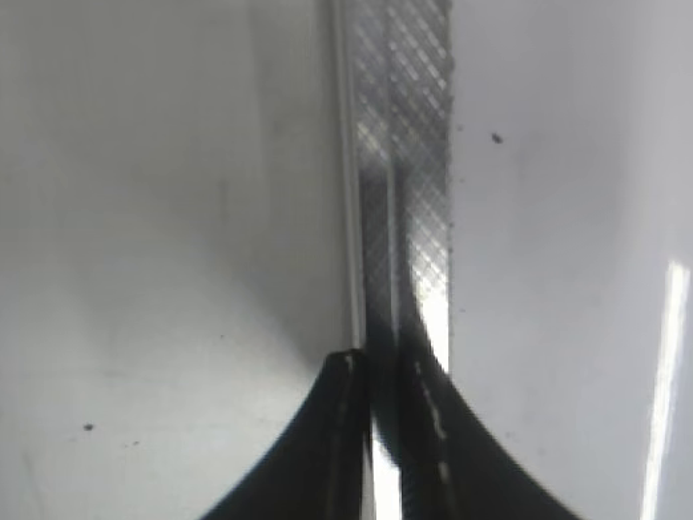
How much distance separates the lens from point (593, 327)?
0.123 metres

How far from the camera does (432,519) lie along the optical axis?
74 millimetres

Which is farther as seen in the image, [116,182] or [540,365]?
[540,365]

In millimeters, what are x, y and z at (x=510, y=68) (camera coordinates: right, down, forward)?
(26, -31, 103)

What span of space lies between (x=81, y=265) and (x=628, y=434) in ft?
0.354

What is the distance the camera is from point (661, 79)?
107mm

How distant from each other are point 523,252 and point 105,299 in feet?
0.235

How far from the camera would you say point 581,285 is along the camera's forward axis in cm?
11.9

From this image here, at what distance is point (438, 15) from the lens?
0.098 m

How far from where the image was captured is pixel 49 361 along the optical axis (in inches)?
4.42

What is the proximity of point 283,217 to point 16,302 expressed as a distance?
1.76 inches

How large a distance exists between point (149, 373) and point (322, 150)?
4.9cm

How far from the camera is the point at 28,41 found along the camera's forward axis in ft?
0.305

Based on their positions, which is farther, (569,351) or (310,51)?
(569,351)

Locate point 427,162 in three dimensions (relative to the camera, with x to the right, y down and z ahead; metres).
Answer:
(0.013, -0.016, 0.106)

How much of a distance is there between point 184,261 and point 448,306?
0.047m

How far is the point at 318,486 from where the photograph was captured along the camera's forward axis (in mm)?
78

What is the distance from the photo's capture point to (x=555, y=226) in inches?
4.50

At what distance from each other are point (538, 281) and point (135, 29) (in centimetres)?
7.9

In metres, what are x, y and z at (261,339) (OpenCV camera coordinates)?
(-0.015, 0.014, 0.116)
